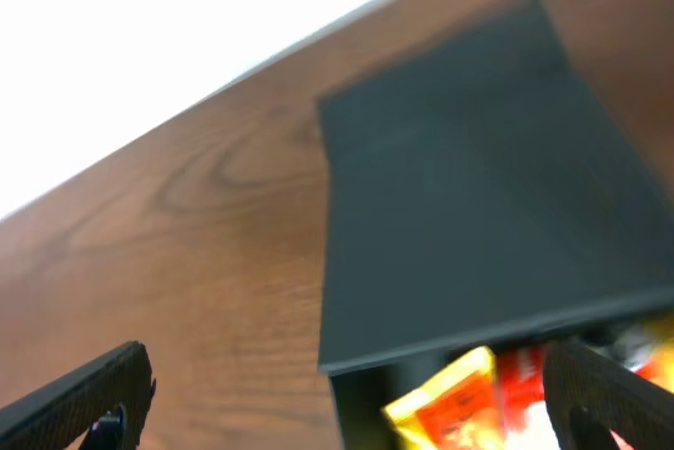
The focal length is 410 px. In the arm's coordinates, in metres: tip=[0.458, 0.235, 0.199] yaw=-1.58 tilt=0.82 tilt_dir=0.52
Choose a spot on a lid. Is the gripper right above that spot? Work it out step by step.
Lid: at (494, 188)
Going straight down, the gripper lands at: (461, 349)
Offset right in the picture ≈ 0.018 m
Offset up in the picture ≈ 0.092 m
Picture right, in the arm's axes = (cos(yaw), sin(yaw)) = (cos(-1.58), sin(-1.58)) = (-0.009, -1.000)
Picture up, in the arm's axes = (-sin(yaw), cos(yaw)) = (1.000, -0.009)
Move = offset right × picture right + offset up × picture up = 0.018 × (-0.009, -1.000) + 0.092 × (1.000, -0.009) = (0.092, -0.019) m
New position = tip + move = (0.458, 0.235) + (0.092, -0.019) = (0.550, 0.216) m
Distance to move = √(0.092² + (-0.019)²) = 0.094 m
Lined up (within 0.02 m)? 0.094 ≥ 0.02, so no
